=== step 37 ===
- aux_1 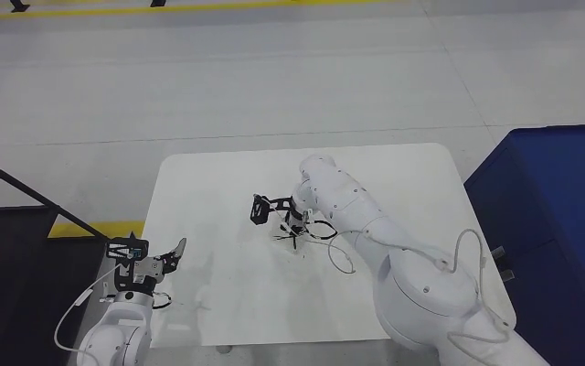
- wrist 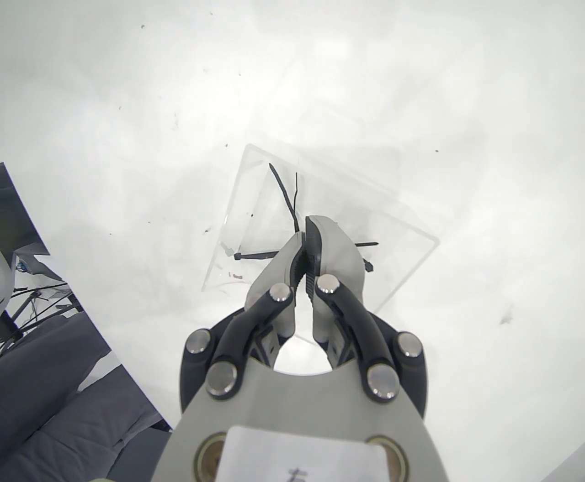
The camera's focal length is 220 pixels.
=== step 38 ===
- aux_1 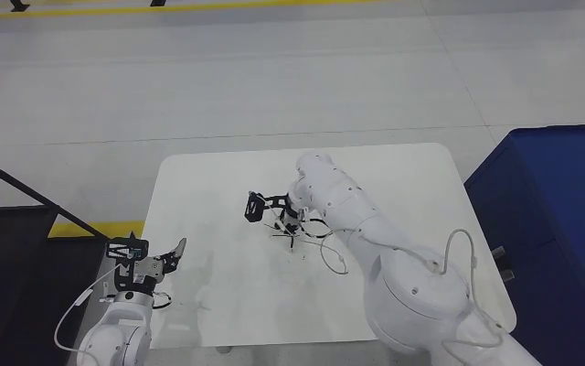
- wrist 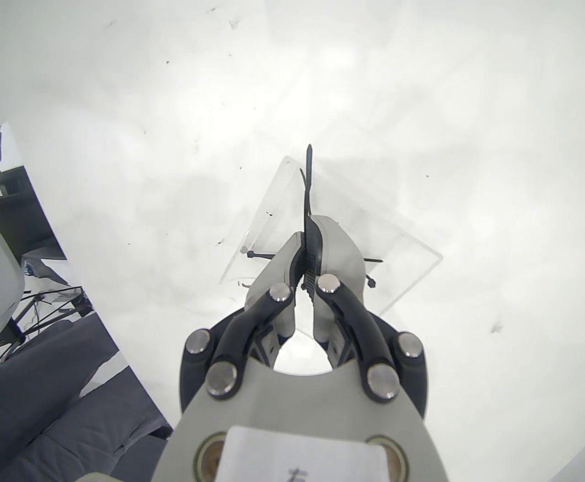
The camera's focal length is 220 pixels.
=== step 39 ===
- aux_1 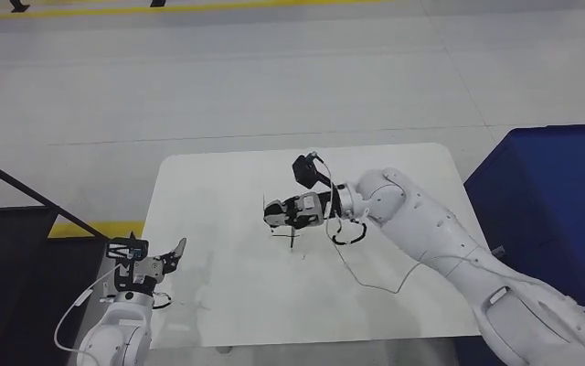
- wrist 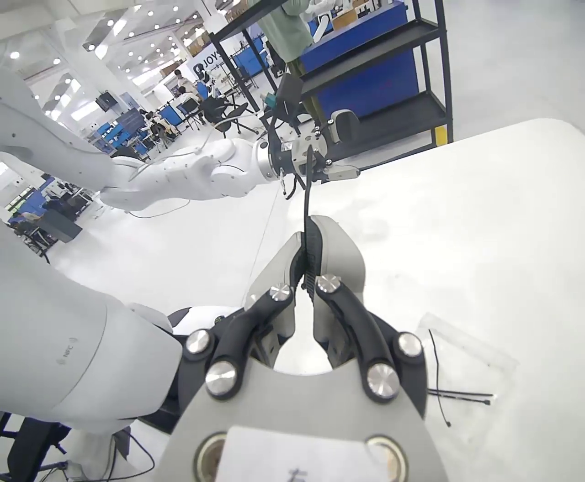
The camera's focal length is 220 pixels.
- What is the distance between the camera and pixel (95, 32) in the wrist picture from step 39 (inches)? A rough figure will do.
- 144 inches
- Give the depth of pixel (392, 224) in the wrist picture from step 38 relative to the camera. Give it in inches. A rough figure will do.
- 6 inches
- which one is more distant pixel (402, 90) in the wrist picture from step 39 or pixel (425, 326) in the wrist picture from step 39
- pixel (402, 90) in the wrist picture from step 39
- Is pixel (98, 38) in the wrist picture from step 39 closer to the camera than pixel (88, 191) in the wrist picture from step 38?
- no
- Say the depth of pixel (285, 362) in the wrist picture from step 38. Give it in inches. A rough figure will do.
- 8 inches
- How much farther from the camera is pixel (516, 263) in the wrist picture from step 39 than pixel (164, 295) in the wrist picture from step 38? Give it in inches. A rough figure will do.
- 2 inches
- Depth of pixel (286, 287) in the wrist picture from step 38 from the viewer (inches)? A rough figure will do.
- 3 inches
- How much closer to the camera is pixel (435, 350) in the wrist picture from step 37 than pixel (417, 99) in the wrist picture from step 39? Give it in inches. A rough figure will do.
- 39 inches
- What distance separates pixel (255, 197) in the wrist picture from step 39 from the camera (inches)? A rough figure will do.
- 80 inches
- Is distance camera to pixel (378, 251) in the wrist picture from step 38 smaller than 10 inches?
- yes
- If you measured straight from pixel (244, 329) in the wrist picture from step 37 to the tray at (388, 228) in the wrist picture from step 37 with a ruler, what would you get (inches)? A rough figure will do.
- 4 inches
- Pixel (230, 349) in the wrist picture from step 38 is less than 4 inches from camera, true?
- yes
